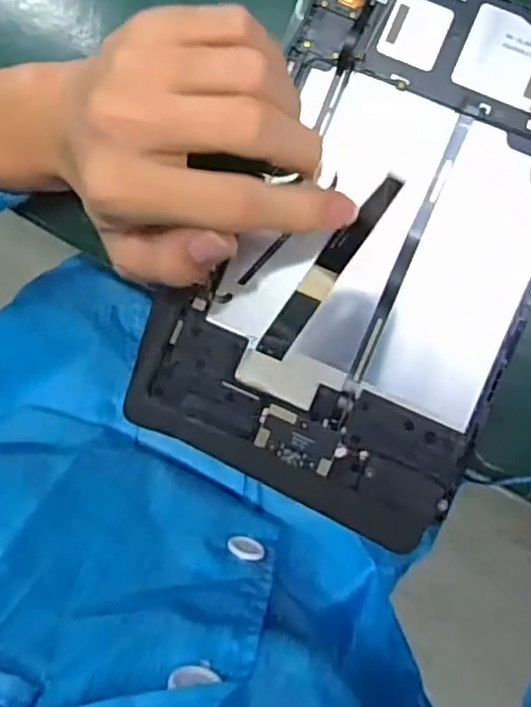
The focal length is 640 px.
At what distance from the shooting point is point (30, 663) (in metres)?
0.261

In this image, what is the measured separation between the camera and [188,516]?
0.377m

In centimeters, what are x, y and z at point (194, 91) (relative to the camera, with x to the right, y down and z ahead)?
(-2.3, -8.7, 20.0)

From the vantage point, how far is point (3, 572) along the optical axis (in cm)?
28.8

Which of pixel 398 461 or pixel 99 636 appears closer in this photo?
pixel 99 636

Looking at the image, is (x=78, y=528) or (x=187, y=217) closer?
(x=187, y=217)

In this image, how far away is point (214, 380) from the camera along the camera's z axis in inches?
12.32

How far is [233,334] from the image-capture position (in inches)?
12.21

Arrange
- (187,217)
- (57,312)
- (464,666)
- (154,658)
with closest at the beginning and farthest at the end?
(187,217)
(154,658)
(57,312)
(464,666)

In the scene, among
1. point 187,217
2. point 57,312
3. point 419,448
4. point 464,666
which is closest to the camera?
point 187,217

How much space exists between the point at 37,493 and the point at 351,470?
0.143 metres

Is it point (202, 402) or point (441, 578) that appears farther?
point (441, 578)

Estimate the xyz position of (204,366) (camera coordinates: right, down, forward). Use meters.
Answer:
(-0.028, 0.002, 0.311)

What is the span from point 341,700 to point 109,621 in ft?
0.326

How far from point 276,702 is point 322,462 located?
0.091 meters

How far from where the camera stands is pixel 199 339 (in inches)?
12.20

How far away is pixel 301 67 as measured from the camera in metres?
0.283

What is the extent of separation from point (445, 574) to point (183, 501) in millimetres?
826

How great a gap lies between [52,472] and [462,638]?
922 mm

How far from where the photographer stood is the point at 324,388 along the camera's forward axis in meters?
0.308

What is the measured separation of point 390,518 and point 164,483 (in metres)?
0.131

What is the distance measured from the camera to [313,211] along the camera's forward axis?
23.1cm

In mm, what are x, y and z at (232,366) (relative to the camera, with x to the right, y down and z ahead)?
(-15, 2, 312)
